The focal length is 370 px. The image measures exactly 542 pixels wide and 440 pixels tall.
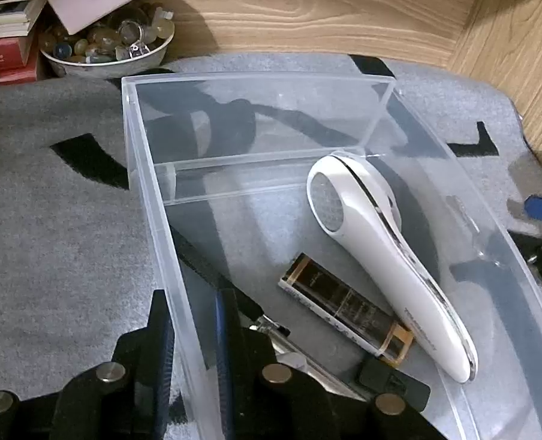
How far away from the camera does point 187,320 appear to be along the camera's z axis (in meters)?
0.099

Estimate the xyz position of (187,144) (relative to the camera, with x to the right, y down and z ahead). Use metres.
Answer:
(-0.045, -0.041, 0.193)

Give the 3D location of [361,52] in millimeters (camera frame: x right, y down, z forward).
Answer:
(120, -204, 417)

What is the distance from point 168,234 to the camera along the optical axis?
112 millimetres

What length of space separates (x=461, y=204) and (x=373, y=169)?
55mm

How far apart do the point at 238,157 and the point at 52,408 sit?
0.178 meters

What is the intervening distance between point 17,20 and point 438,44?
50.0 centimetres

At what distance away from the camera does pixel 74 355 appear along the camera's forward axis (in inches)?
5.57

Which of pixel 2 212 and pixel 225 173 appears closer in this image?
pixel 2 212

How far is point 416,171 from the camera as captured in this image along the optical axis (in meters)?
0.213

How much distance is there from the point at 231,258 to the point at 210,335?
0.045 meters

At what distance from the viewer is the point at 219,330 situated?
0.326ft

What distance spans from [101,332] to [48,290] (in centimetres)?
3.6

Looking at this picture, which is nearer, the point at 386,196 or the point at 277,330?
the point at 277,330

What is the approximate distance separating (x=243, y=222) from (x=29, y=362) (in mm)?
137

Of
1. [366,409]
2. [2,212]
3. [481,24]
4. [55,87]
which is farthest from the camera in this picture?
[481,24]

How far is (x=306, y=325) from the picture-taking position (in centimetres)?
18.2

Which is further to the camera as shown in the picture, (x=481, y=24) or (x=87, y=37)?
(x=481, y=24)

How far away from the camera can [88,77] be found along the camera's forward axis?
0.718 feet

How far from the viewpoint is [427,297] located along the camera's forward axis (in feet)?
0.566

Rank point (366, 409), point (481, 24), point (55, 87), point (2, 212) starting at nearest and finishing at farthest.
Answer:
point (366, 409) → point (2, 212) → point (55, 87) → point (481, 24)

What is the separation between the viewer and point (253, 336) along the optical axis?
0.311ft

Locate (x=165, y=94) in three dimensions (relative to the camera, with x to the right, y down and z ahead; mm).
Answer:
(-48, -59, 161)
